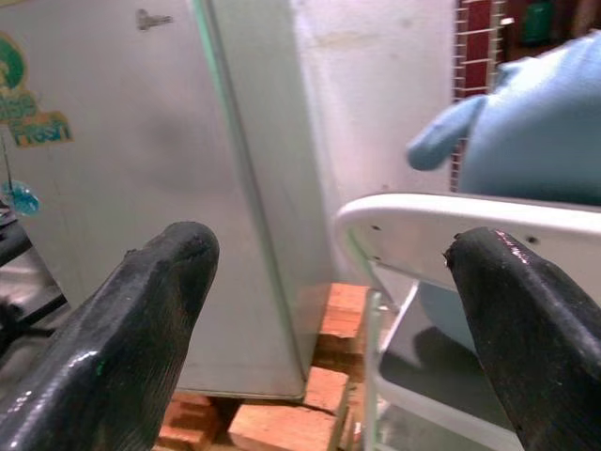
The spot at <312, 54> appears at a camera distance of 82 centimetres.
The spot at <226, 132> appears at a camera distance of 49 centimetres.
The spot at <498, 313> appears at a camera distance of 8 centimetres.
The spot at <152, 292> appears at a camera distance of 7 centimetres.
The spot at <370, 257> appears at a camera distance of 43 centimetres.
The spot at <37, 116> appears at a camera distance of 53 centimetres.
